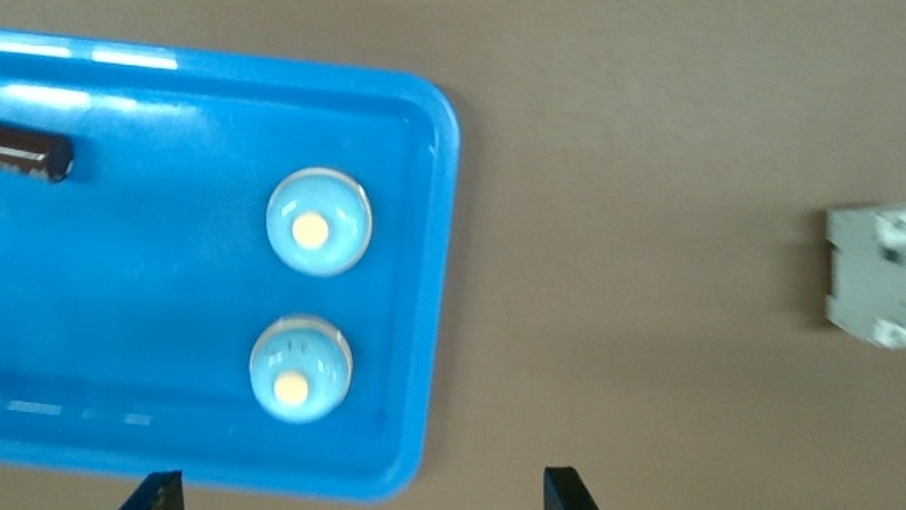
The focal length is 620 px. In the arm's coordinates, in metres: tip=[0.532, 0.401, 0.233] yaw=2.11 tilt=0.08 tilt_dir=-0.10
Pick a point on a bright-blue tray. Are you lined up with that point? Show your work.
Bright-blue tray: pixel (81, 317)
Where the gripper would land: (400, 288)
Offset right in the picture ≈ -0.210 m
Offset up in the picture ≈ -0.020 m
Picture right, in the arm's axes = (cos(yaw), sin(yaw)) = (cos(2.11), sin(2.11)) = (-0.513, 0.858)
Picture up, in the arm's axes = (-sin(yaw), cos(yaw)) = (-0.858, -0.513)
Move = offset right × picture right + offset up × picture up = -0.210 × (-0.513, 0.858) + (-0.020) × (-0.858, -0.513) = (0.125, -0.170) m
Goal = tip + move = (0.532, 0.401) + (0.125, -0.170) = (0.657, 0.231) m
Length of the move = √(0.125² + (-0.170)²) = 0.211 m
Lined up (within 0.02 m)? 0.211 ≥ 0.02, so no
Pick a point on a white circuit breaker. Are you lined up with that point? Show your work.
White circuit breaker: pixel (867, 303)
Where the gripper would land: (400, 288)
Offset right in the picture ≈ 0.271 m
Offset up in the picture ≈ -0.004 m
Picture right, in the arm's axes = (cos(yaw), sin(yaw)) = (cos(2.11), sin(2.11)) = (-0.513, 0.858)
Picture up, in the arm's axes = (-sin(yaw), cos(yaw)) = (-0.858, -0.513)
Move = offset right × picture right + offset up × picture up = 0.271 × (-0.513, 0.858) + (-0.004) × (-0.858, -0.513) = (-0.136, 0.235) m
Goal = tip + move = (0.532, 0.401) + (-0.136, 0.235) = (0.396, 0.636) m
Length of the move = √((-0.136)² + 0.235²) = 0.272 m
Lined up (within 0.02 m)? 0.272 ≥ 0.02, so no
